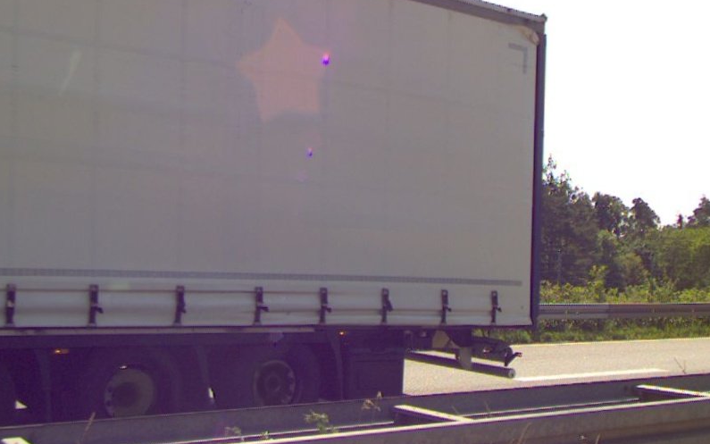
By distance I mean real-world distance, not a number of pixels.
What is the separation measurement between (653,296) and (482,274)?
1442 centimetres

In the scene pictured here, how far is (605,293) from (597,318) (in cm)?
27

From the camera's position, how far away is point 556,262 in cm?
938

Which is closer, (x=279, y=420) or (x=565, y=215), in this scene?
(x=279, y=420)

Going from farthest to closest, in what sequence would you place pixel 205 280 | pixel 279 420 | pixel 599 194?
pixel 599 194 → pixel 205 280 → pixel 279 420

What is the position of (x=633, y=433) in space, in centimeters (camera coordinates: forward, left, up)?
(470, -145, -107)

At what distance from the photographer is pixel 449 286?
869 cm

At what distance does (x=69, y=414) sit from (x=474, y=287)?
4.14 m

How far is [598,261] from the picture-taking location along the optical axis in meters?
9.79

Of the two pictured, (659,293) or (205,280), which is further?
(659,293)

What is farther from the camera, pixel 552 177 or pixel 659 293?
pixel 659 293

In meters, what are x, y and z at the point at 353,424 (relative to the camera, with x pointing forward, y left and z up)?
(4.51, 0.02, -1.00)

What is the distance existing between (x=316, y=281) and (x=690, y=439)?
3506 mm

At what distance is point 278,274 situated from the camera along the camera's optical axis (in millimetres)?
7339

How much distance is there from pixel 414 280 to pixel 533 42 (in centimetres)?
280

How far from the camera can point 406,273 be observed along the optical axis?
809cm

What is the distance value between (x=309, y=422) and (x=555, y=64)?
20.0 feet

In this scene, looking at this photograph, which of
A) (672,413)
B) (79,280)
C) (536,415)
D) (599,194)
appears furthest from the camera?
(599,194)

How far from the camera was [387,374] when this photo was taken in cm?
812

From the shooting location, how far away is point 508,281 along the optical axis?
8990 millimetres

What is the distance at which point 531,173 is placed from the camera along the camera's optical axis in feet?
30.2

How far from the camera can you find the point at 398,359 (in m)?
8.05

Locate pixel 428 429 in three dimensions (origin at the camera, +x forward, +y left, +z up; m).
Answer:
(4.28, -0.35, -0.97)
